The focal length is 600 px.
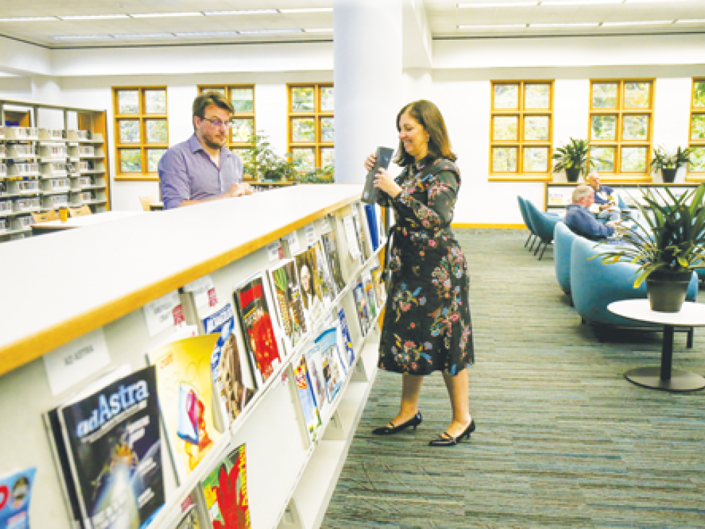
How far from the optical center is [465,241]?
32.2 ft

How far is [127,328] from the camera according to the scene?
1069 mm

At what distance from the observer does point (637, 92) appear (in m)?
10.6

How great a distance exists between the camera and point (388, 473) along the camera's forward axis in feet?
8.39

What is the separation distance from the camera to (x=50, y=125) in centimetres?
1131

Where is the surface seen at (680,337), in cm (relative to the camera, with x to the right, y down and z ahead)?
(247, 55, 444)

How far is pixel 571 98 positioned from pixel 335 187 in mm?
8531

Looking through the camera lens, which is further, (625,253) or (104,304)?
(625,253)

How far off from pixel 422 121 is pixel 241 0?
6.39 m

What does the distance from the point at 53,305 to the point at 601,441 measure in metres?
2.68

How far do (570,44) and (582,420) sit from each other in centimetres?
895

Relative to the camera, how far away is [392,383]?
12.0 ft

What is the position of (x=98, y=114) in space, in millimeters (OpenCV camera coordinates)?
(-4642, -2741, 10999)

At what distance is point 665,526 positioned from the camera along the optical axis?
2136 mm

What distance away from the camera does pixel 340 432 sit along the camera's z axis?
2607 mm

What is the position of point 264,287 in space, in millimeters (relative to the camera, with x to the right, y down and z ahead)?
(-251, 64, 1704)

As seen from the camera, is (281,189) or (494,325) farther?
(494,325)

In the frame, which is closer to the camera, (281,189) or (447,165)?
(447,165)

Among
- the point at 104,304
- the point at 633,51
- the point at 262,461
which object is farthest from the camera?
the point at 633,51

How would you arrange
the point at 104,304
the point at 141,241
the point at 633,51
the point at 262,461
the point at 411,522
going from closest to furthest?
the point at 104,304 → the point at 141,241 → the point at 262,461 → the point at 411,522 → the point at 633,51

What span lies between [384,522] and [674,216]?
90.9 inches

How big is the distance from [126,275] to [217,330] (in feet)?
1.28

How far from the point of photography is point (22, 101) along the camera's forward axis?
27.0 ft
